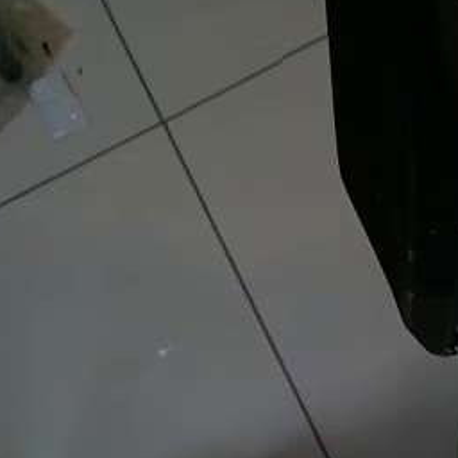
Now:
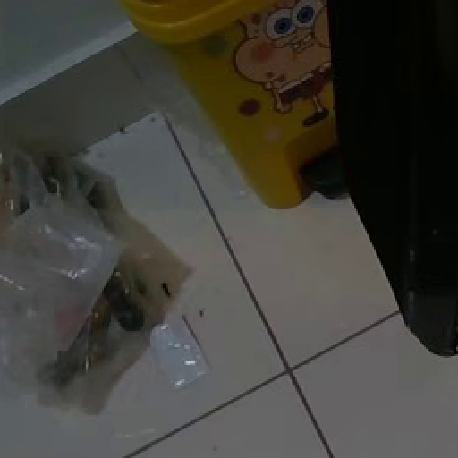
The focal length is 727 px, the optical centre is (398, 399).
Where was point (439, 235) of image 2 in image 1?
on the gripper
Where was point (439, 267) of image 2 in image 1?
on the gripper
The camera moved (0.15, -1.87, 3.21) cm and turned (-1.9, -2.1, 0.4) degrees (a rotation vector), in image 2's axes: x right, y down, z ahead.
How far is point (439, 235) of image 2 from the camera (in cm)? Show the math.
Match in image 1: it moves with the camera, so can't triangulate
Depth by eye ~ 7.6 cm
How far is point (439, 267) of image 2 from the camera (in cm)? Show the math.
Match in image 1: it moves with the camera, so can't triangulate
Depth by eye ~ 8.1 cm
